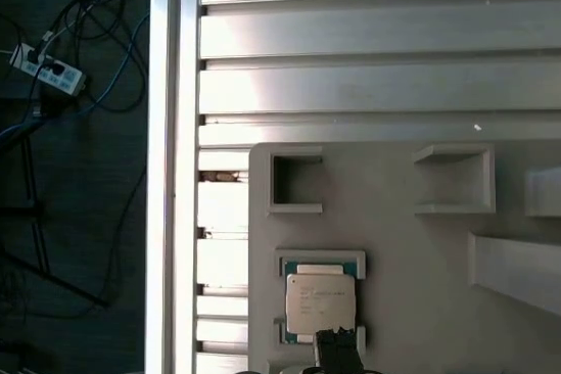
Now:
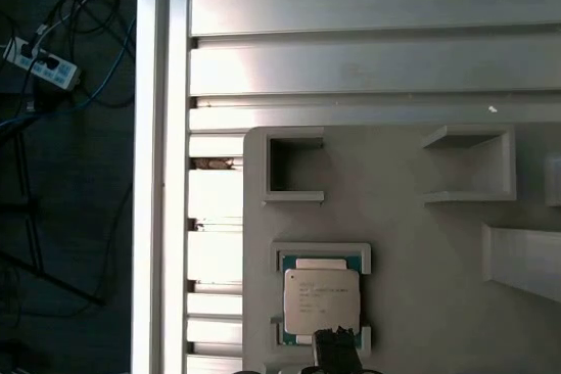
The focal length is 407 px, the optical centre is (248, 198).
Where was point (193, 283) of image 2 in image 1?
[202, 287]
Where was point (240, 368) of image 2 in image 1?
[245, 366]
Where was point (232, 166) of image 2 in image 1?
[238, 178]
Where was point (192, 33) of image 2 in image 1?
[201, 55]
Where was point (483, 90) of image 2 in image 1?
[469, 110]
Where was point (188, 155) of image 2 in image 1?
[197, 169]
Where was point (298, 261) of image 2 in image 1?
[299, 266]
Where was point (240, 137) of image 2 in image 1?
[246, 152]
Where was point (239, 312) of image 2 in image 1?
[245, 313]
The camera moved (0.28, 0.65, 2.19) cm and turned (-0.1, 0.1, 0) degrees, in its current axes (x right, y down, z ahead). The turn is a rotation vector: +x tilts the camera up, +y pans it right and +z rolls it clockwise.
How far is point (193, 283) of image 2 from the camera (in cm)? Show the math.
In image 1: (202, 287)
Lens distortion: small
Corrected for the turn = (202, 287) rotated by (0.1, -0.1, 0) degrees = (201, 286)
Parallax in x = 201 − 193 = 8 px, too small to triangulate
Estimated depth ≈ 26.4 cm
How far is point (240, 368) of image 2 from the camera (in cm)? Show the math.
In image 1: (245, 366)
Lens distortion: small
Corrected for the turn = (245, 366) rotated by (0.1, -0.1, 0) degrees = (244, 365)
Parallax in x = 244 − 240 = 4 px, too small to triangulate
Estimated depth ≈ 25.6 cm
